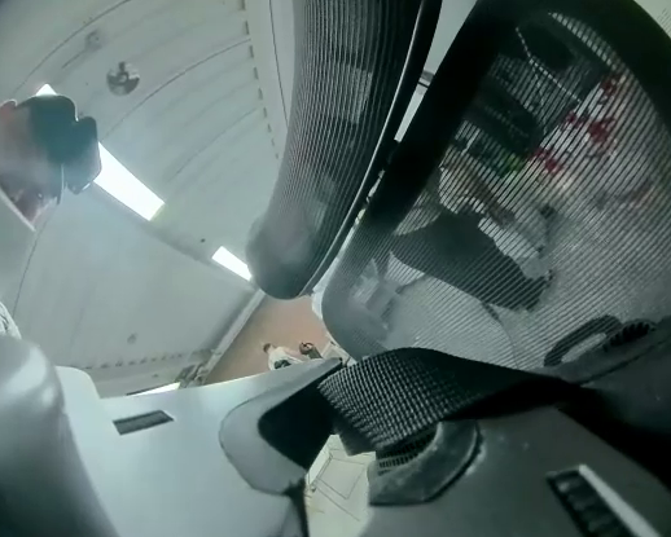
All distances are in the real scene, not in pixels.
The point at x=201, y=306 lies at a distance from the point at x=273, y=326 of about 161.9cm.
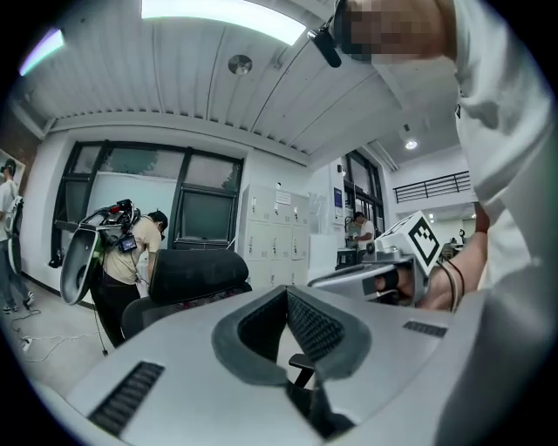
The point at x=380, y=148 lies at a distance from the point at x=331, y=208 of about 440.5cm.
